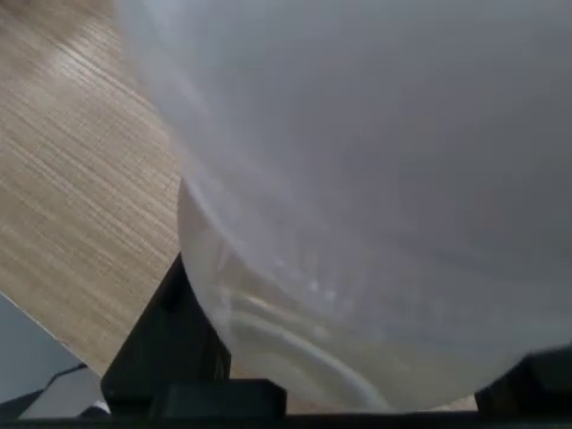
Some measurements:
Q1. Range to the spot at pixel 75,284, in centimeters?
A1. 21.5

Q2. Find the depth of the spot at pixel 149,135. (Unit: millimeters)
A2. 241

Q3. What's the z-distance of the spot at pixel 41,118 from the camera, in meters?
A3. 0.250

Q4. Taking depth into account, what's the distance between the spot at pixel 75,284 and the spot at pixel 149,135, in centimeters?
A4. 9.6

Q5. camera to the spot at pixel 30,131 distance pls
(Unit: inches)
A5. 9.7

